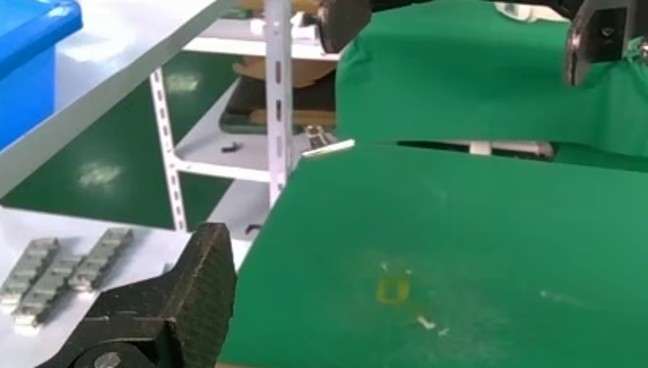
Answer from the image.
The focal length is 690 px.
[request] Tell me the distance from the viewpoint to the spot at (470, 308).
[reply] 66.0 cm
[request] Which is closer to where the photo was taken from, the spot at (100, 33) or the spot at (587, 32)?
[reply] the spot at (587, 32)
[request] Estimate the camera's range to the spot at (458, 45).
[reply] 134.7 cm
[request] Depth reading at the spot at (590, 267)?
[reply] 70.6 cm
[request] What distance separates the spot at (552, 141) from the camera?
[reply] 138.2 cm
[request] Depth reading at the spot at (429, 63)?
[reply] 137.0 cm
